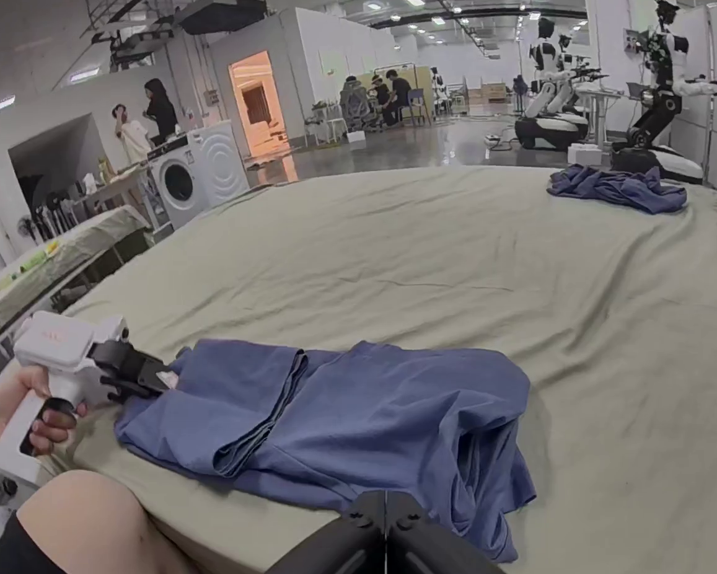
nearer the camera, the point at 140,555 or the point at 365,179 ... the point at 140,555
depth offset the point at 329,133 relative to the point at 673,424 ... 645 centimetres
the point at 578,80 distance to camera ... 303 centimetres
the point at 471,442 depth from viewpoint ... 21 centimetres
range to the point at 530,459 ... 22 centimetres
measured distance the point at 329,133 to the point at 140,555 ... 724 centimetres
